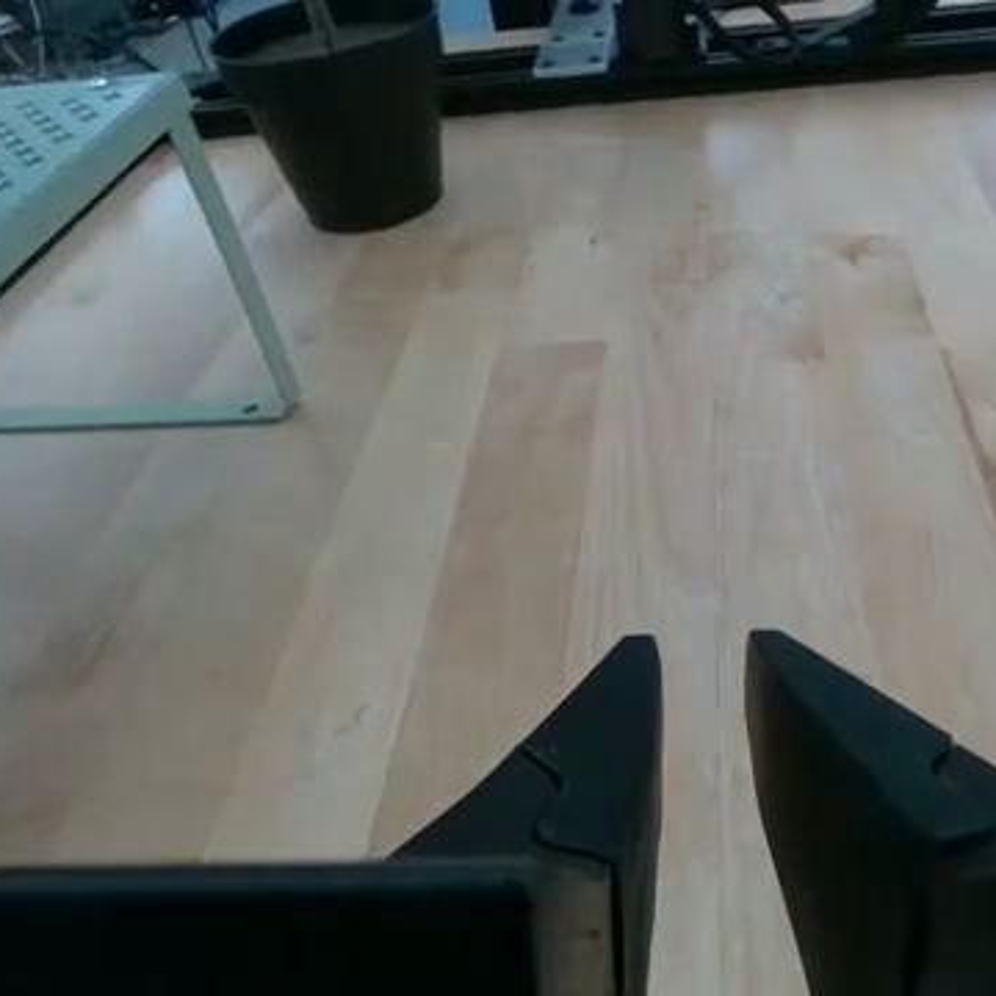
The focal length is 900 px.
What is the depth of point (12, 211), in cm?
23.6
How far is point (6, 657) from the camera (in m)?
0.305
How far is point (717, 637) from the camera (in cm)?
27.7
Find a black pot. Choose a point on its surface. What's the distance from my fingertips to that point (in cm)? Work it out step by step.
Where the fingertips would meet: at (693, 665), depth ≈ 11.0 cm
Black pot: at (341, 106), depth ≈ 45.4 cm
Ahead = object depth - fingertip depth = 45.4 - 11.0 = 34.4 cm
Right of the fingertips ≈ -14.7 cm
Down from the fingertips ≈ -22.4 cm
Total distance = √(ahead² + right² + down²) = √(34.4² + (-14.7)² + (-22.4)²) = 43.6 cm
